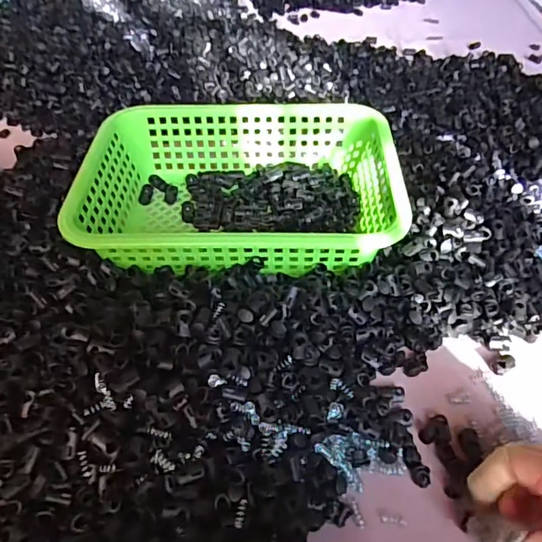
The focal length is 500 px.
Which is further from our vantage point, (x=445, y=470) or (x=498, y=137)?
(x=498, y=137)

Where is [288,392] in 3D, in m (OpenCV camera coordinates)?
(0.012, 0.087, 0.359)

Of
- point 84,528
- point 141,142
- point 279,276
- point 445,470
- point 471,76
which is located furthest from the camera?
point 471,76

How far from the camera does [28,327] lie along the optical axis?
38.3 centimetres

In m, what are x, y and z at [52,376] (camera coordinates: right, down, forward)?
(-0.154, 0.074, 0.351)

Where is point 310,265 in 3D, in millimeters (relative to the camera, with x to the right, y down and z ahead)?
(35, -5, 440)

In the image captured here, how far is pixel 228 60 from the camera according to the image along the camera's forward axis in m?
0.687

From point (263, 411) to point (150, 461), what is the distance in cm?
8.2

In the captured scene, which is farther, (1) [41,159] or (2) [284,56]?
(2) [284,56]

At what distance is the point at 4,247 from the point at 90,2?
0.631 metres

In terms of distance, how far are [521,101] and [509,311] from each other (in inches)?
14.69

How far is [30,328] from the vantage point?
37.8cm

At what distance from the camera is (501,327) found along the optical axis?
429mm

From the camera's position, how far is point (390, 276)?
0.427 m

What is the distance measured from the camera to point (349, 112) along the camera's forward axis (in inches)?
21.27

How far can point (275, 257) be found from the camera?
435mm

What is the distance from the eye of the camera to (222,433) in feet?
1.110

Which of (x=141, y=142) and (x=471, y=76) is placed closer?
(x=141, y=142)

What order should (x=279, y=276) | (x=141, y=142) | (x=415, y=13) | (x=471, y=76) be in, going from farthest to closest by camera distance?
(x=415, y=13) → (x=471, y=76) → (x=141, y=142) → (x=279, y=276)

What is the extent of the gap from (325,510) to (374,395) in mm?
92

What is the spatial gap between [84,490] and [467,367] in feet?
1.006

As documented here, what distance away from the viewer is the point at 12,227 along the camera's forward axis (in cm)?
45.8

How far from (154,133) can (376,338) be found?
1.115ft
